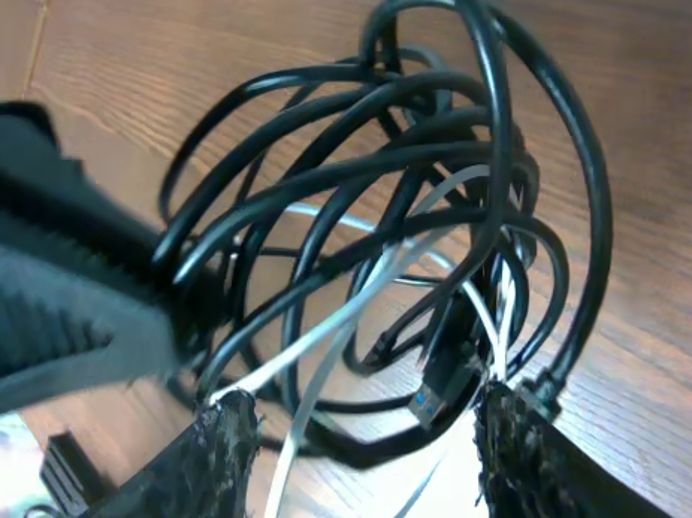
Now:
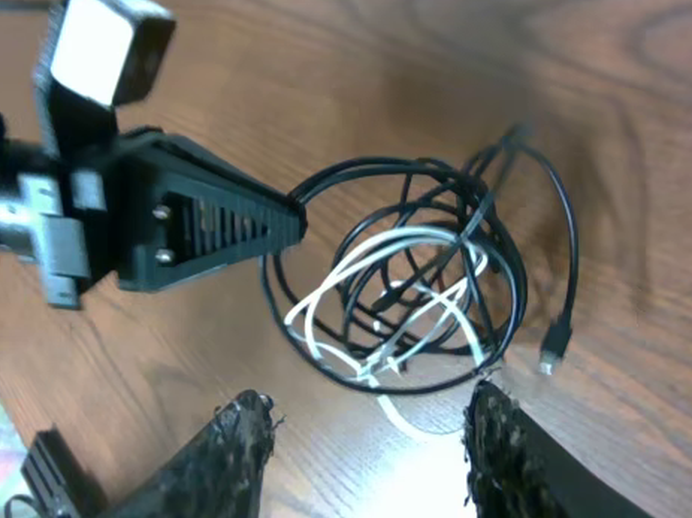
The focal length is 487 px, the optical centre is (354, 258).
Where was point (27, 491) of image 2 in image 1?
[48, 498]
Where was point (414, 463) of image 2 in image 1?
[441, 463]
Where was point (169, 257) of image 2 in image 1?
moved
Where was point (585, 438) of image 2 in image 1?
[641, 432]
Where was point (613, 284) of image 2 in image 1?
[668, 246]
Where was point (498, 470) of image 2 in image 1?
on the gripper
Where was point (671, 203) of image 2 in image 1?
out of view
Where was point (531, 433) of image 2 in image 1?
on the gripper
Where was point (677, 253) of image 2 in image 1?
out of view
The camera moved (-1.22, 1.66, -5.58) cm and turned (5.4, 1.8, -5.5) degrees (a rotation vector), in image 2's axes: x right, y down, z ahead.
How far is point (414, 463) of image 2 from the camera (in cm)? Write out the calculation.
Same point in image 1: (441, 463)
Lens distortion: small
With the camera's turn undone = (441, 463) rotated by (-5.4, -1.8, 5.5) degrees = (406, 525)
Parallax in y = 525 - 463 = 62 px
Pixels from centre = 525 - 258 = 267 px
Depth = (focal length * move down - pixels from centre * move ahead) / parallax = (487 * 1.66 - 267 * (-5.58)) / 62 = (808.42 - (-1489.86)) / 62 = 2298.28 / 62 = 37.1 cm
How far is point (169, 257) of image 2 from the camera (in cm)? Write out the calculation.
Same point in image 1: it moved, so can't triangulate
Depth by eye: about 22.3 cm
